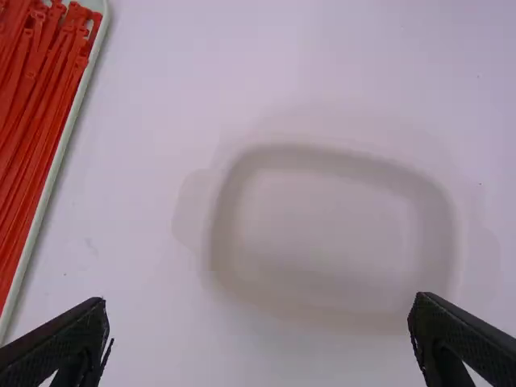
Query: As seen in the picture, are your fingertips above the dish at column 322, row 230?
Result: No.
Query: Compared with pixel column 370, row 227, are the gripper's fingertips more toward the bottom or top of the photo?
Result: Bottom.
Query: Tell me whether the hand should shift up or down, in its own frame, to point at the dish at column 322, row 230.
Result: Down.
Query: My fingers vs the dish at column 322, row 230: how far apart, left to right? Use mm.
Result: 54 mm to the right.
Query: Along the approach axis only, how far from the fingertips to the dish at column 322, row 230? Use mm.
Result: 163 mm.
